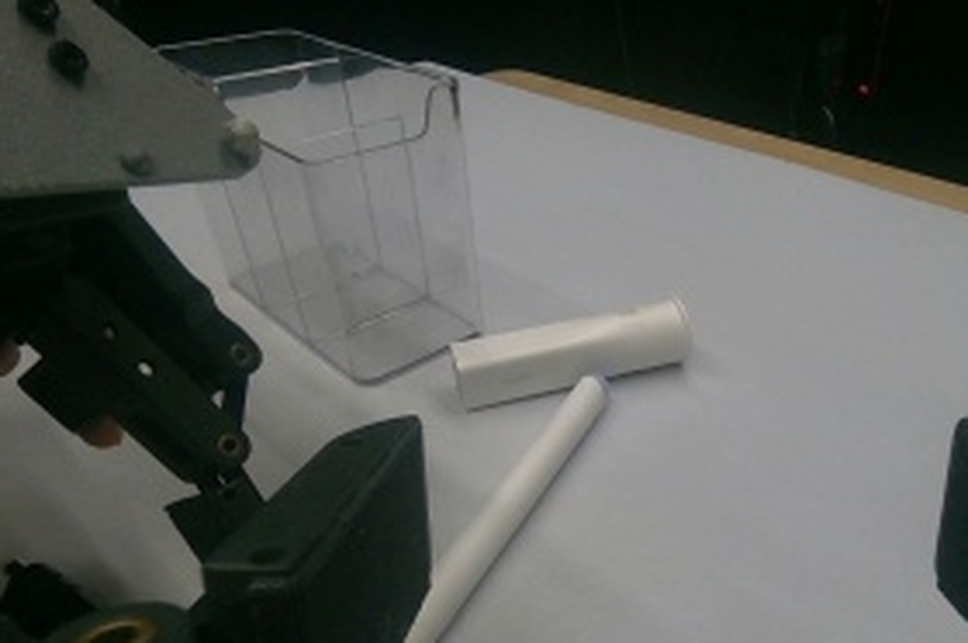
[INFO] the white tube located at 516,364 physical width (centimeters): 2
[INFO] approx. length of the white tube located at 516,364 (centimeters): 9
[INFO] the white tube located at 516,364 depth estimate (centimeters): 27
